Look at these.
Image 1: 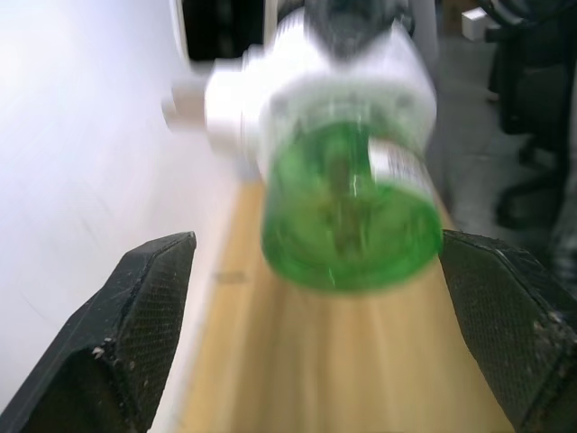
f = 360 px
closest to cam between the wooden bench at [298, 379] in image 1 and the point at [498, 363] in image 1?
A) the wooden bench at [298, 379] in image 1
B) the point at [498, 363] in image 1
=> B
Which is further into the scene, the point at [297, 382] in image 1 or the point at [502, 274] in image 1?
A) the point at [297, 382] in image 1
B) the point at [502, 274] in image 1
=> A
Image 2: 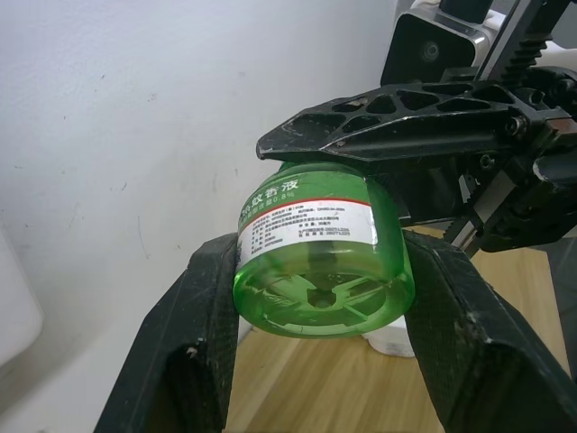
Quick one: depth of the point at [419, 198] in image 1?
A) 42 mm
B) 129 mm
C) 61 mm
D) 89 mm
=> D
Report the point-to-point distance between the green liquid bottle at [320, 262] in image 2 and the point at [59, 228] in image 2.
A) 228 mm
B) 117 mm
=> A
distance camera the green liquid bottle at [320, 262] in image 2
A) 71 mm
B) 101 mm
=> A
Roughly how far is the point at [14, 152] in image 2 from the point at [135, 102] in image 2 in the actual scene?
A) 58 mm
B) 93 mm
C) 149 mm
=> B
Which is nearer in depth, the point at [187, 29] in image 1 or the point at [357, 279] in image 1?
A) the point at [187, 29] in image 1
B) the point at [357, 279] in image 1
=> B
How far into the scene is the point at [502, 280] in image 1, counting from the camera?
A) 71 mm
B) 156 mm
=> A
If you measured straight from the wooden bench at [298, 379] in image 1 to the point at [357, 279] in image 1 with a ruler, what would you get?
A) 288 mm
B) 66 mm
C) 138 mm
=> A
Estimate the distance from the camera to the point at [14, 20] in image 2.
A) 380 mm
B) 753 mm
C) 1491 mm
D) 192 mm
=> D
